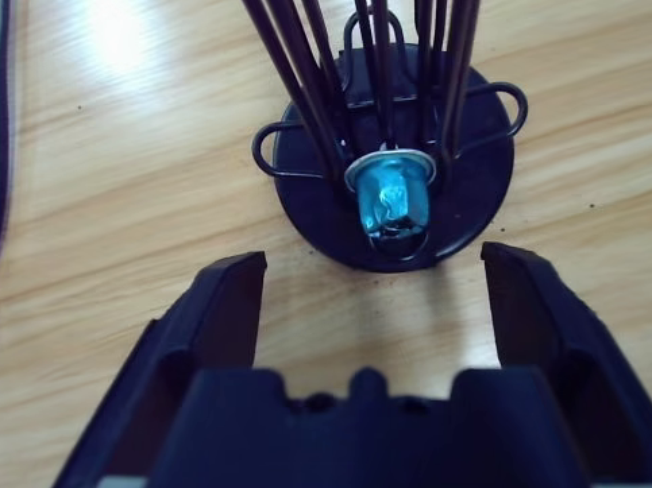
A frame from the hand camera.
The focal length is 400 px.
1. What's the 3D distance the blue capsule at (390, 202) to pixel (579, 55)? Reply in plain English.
The straight-line distance between the blue capsule at (390, 202) and pixel (579, 55) is 0.130 meters.
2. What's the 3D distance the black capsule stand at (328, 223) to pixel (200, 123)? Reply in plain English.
The straight-line distance between the black capsule stand at (328, 223) and pixel (200, 123) is 0.090 meters.
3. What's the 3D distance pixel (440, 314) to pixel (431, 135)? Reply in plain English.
The straight-line distance between pixel (440, 314) and pixel (431, 135) is 0.080 meters.
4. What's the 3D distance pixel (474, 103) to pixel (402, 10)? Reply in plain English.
The straight-line distance between pixel (474, 103) and pixel (402, 10) is 0.067 meters.
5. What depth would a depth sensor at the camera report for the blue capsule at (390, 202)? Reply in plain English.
The blue capsule at (390, 202) is at a depth of 0.146 meters.
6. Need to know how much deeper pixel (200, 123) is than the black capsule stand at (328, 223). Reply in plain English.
In this image, pixel (200, 123) is behind the black capsule stand at (328, 223) by roughly 0.034 meters.
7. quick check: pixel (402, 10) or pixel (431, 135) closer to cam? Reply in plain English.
In the depth comparison of pixel (402, 10) and pixel (431, 135), the closer one is pixel (431, 135).
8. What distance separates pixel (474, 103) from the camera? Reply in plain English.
Pixel (474, 103) has a depth from the camera of 0.184 meters.
